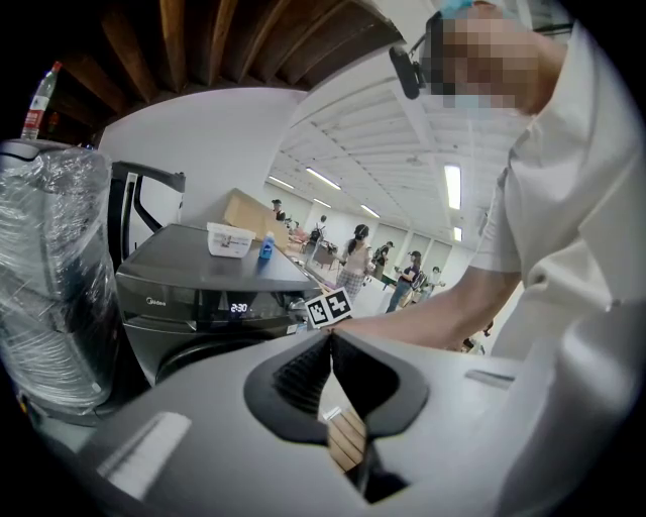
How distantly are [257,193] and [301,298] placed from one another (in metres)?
1.619

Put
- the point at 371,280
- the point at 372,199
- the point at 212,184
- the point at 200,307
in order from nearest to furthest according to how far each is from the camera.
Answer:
the point at 200,307 → the point at 212,184 → the point at 371,280 → the point at 372,199

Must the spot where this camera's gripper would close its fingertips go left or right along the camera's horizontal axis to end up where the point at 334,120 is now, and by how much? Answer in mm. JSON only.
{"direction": "right", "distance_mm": 117}

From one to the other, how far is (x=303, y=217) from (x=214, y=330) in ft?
18.548

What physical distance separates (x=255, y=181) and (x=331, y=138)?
1806mm

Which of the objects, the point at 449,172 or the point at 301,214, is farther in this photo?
the point at 301,214

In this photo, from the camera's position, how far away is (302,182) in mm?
5117

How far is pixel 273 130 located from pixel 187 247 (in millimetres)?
1701

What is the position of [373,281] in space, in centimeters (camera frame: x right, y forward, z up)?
(113.1, 350.3, -60.0)

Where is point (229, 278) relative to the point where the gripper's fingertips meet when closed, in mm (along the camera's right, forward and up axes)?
(-272, 261, -7)

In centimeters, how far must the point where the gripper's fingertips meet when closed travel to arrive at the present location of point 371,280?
361.7

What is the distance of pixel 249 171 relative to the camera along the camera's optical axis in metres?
1.446

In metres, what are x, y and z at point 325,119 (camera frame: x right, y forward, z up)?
(-0.015, 1.918, 2.152)

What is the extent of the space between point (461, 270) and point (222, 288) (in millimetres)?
5248

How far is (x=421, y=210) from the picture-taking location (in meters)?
3.585

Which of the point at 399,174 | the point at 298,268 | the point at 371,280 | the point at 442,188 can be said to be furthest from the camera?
the point at 371,280

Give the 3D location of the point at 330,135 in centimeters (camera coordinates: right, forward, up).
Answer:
(7.4, 232.8, 217.7)

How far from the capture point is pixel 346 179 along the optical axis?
13.043ft

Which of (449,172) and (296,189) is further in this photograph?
(296,189)

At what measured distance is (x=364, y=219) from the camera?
5.421 m

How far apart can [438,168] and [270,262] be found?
2365mm

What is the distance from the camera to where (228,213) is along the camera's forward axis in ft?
3.038

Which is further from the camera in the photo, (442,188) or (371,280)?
(371,280)

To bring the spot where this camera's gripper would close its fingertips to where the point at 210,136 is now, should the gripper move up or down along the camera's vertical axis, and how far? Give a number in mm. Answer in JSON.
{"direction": "up", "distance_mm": 1193}

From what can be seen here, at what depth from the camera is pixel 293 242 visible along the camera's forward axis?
17.369 feet

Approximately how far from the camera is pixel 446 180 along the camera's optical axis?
4.903 ft

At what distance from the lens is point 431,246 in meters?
4.269
